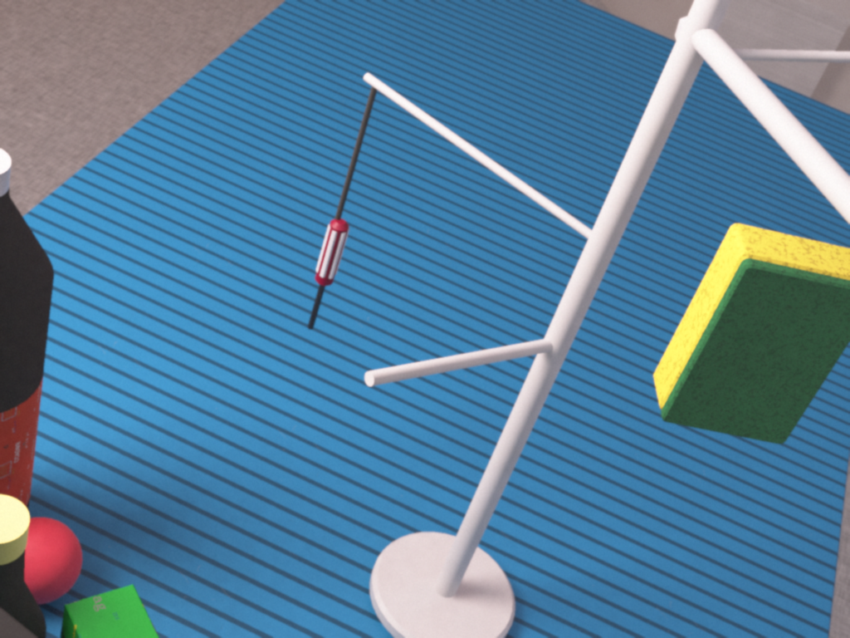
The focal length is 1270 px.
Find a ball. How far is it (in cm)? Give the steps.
Pixel: (51, 559)
Opposite edges: (52, 600), (54, 520)
Span in pixels = sqrt((54 - 52)^2 + (600 - 520)^2) = 80 px
Real span ≈ 5.2 cm
Depth = focal length * real span / span in pixels = 1270 * 5.2 / 80 = 82.5 cm
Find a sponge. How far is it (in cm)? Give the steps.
Pixel: (758, 336)
Opposite edges: (713, 430), (813, 240)
Span in pixels = sqrt((813 - 713)^2 + (430 - 240)^2) = 215 px
Real span ≈ 9.6 cm
Depth = focal length * real span / span in pixels = 1270 * 9.6 / 215 = 56.7 cm
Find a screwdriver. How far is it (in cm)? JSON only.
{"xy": [329, 261], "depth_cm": 86.0}
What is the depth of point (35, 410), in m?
0.796
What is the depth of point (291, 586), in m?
0.916
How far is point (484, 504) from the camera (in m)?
0.863
